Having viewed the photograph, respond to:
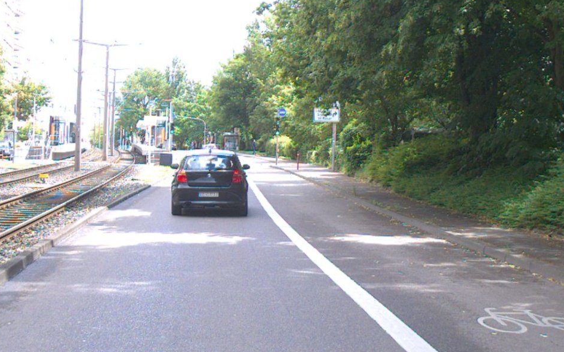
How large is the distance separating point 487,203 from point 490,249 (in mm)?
6005

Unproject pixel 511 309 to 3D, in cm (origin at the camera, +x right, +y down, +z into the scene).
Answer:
(225, 125, 967)

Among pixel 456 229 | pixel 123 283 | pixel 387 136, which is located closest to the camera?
pixel 123 283

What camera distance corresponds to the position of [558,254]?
44.5ft

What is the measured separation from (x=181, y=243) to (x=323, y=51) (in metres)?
7.75

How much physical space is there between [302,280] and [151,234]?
5.95 meters

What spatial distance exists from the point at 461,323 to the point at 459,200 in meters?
14.4

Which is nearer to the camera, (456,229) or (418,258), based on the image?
(418,258)

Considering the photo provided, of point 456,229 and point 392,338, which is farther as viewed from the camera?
point 456,229

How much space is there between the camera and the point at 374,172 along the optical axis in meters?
37.2

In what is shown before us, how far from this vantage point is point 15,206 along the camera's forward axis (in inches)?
936

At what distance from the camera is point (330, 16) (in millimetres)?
20139

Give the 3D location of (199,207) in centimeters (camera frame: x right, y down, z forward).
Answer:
(-176, 65, 2045)

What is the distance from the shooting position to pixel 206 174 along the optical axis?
66.7 ft

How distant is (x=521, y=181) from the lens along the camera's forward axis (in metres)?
21.5

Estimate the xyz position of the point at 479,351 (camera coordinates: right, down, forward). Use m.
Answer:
(1.50, 1.27, 7.46)

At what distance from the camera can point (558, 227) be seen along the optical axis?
54.9 ft

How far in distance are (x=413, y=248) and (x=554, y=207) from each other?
318cm

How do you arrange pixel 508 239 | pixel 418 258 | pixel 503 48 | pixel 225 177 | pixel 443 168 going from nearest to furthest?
pixel 418 258 → pixel 508 239 → pixel 225 177 → pixel 503 48 → pixel 443 168

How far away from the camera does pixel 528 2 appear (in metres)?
22.1

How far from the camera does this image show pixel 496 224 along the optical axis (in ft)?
62.2

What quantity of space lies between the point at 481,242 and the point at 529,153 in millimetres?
7113

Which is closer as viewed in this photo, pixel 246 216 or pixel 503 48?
pixel 246 216
